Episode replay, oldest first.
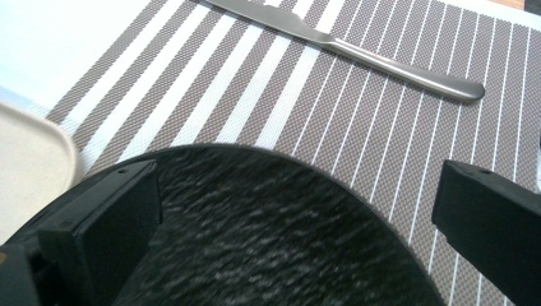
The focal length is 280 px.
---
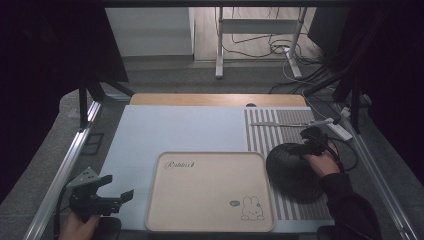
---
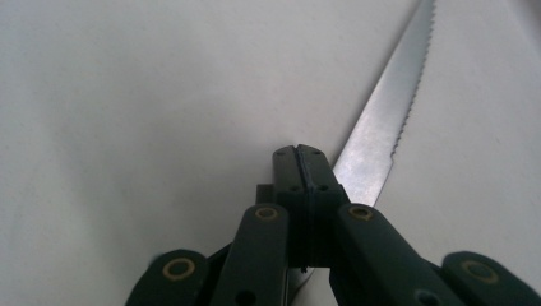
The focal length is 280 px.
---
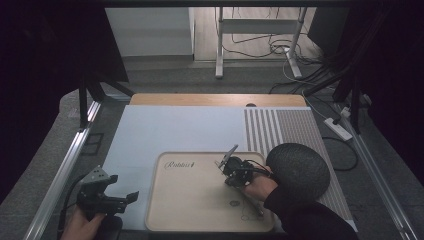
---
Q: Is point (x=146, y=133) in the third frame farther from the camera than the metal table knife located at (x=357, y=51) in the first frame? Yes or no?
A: No
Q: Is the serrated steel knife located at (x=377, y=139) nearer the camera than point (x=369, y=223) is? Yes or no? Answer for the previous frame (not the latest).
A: No
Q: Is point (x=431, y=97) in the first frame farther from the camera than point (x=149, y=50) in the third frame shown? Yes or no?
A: Yes
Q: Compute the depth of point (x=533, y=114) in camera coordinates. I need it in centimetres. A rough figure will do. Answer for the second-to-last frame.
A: 11 centimetres
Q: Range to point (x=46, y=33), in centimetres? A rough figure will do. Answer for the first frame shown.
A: 20 centimetres
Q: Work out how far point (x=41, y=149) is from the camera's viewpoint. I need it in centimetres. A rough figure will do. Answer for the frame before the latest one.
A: 12 centimetres
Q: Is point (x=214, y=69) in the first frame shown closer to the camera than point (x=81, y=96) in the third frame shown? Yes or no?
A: No
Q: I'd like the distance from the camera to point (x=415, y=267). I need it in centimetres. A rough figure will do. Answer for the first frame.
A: 12 centimetres
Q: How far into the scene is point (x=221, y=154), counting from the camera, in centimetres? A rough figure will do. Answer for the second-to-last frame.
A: 11 centimetres
